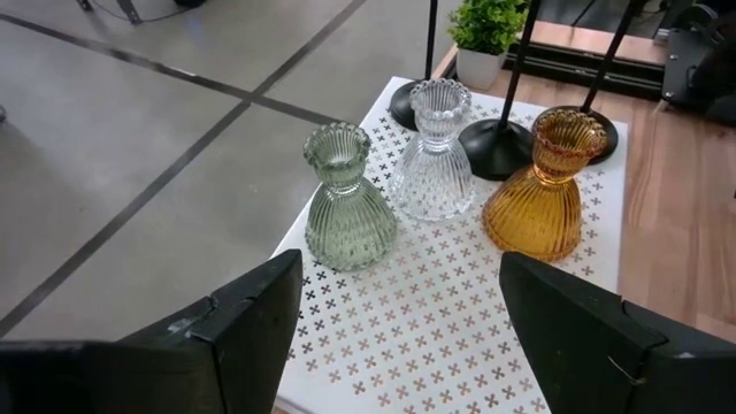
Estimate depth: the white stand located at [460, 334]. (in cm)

23.1 centimetres from the camera.

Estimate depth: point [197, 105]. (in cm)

204.7 centimetres from the camera.

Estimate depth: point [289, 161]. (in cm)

173.7 centimetres from the camera.

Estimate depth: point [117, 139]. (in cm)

192.5 centimetres from the camera.

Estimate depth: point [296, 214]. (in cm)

154.1 centimetres from the camera.

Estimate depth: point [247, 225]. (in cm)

152.5 centimetres from the camera.

